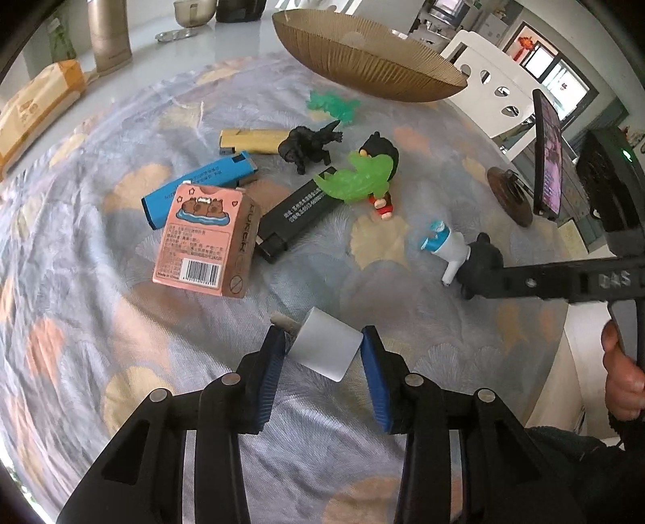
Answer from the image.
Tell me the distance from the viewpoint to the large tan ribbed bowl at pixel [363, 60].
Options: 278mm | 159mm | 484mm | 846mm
159mm
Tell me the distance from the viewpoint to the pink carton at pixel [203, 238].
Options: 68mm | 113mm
113mm
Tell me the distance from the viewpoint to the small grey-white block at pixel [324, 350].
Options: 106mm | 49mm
106mm
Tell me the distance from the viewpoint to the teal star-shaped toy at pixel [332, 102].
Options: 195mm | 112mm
195mm
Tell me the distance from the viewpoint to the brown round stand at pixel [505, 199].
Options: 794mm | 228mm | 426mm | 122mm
228mm
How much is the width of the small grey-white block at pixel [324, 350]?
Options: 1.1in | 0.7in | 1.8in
1.1in
